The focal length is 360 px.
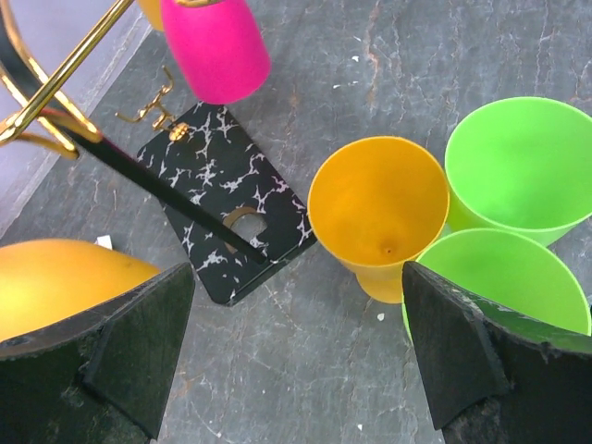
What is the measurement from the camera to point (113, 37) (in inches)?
23.09

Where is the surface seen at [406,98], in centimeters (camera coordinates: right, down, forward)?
(12.3, -14.4, 42.1)

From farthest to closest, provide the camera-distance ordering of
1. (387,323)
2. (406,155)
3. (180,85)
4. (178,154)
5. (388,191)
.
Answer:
(180,85)
(178,154)
(387,323)
(388,191)
(406,155)

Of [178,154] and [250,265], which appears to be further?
[178,154]

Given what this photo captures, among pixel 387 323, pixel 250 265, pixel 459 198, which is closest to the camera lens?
pixel 459 198

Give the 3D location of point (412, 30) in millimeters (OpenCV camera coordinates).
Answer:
(140, -243, 454)

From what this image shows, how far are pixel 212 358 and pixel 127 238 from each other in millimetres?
204

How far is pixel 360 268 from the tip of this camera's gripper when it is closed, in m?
0.070

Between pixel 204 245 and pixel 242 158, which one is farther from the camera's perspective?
pixel 242 158

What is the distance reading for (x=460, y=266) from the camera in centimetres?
21.9

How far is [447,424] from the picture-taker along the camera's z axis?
10.4 cm

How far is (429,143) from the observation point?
0.392 metres

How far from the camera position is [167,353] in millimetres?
120

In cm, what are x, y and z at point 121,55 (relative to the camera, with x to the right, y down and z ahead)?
(-30.3, -27.8, 60.1)

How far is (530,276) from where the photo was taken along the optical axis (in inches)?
7.67

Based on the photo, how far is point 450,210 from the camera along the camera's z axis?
0.214 meters

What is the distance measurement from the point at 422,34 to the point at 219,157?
0.295 meters

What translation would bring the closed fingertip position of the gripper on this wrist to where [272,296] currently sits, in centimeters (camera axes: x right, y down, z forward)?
(-2.9, 6.1, 23.5)

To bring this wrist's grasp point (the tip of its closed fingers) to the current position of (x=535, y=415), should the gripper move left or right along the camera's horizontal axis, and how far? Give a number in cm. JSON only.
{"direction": "right", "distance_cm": 4.5}

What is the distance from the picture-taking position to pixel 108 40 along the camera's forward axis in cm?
58.2

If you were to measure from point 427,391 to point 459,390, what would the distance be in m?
0.027

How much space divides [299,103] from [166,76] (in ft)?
0.798

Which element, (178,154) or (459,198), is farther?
(178,154)

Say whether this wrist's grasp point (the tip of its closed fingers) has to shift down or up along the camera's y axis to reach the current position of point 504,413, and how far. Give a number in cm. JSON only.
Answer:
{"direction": "down", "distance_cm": 2.1}

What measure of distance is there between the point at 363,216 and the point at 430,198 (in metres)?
0.064

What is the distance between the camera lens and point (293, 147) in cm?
44.3

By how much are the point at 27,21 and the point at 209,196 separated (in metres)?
0.358
